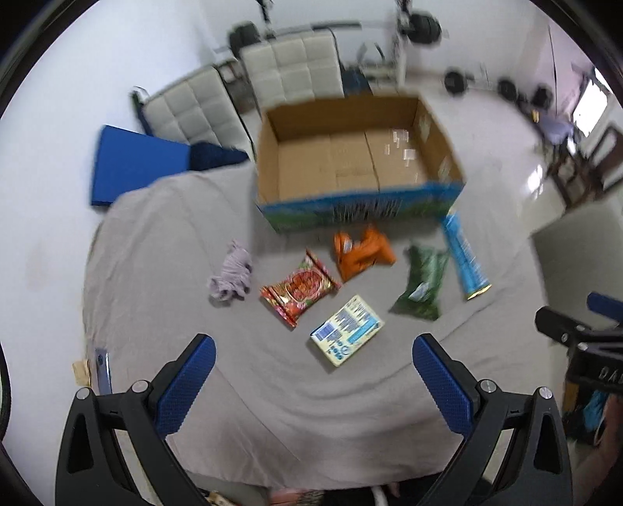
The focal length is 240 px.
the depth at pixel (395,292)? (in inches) 15.3 inches.
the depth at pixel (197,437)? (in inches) 13.0 inches.
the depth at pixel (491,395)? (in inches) 2.4 inches.
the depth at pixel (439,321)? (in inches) 14.2 inches.
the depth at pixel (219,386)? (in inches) 14.5 inches.
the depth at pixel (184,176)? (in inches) 21.2 inches.
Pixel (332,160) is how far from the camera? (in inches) 19.1 inches.
